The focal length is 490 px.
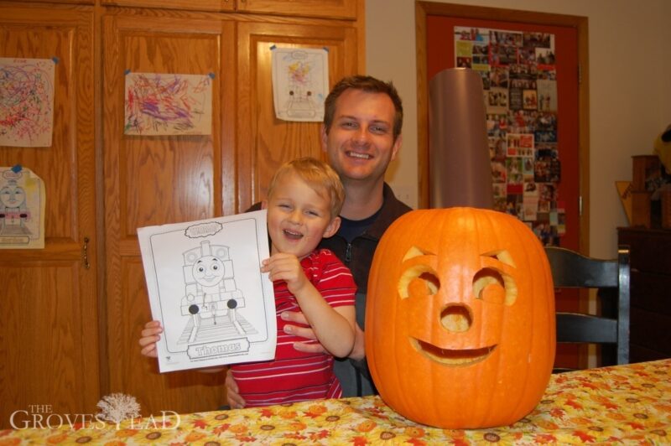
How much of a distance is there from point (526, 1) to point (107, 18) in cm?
223

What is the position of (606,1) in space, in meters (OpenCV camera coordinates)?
(1.64, -1.34, 2.95)

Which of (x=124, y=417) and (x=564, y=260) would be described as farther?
(x=564, y=260)

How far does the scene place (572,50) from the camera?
2910 mm

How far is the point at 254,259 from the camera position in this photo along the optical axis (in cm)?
80

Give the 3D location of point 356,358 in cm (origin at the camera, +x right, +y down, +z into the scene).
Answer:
(5, 30, 109)

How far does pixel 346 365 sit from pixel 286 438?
60 cm

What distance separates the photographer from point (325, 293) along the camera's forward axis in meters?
1.01

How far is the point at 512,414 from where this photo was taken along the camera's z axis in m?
0.65

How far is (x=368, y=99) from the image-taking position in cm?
141

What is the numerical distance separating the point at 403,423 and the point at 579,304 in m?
2.59

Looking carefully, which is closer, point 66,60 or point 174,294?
point 174,294

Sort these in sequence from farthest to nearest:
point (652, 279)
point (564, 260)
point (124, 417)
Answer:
point (652, 279) → point (564, 260) → point (124, 417)

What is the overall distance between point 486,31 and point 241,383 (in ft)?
8.21

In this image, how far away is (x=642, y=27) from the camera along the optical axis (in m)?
3.01

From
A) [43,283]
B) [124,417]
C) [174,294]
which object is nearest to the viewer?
[124,417]

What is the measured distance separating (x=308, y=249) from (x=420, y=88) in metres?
1.88

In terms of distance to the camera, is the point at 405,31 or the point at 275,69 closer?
the point at 275,69

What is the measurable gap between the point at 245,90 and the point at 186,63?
0.82 feet

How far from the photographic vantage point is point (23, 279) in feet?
6.06

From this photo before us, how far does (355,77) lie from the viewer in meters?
1.48

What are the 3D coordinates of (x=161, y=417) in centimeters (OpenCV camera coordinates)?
(-23, 26, 66)

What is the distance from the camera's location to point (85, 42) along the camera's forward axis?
6.15 ft
